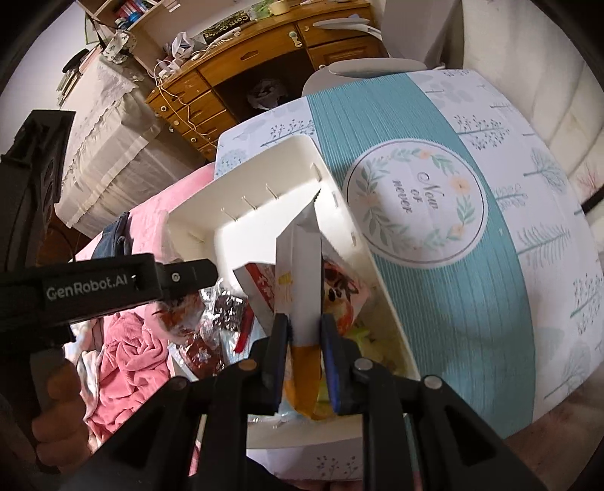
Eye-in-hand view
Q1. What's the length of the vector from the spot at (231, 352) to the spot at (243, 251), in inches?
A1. 6.2 inches.

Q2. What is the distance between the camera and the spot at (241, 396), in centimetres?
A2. 6.0 centimetres.

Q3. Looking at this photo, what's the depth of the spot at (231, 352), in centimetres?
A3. 21.8 centimetres.

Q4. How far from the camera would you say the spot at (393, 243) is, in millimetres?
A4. 264 millimetres.

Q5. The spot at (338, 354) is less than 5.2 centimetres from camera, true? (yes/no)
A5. No.

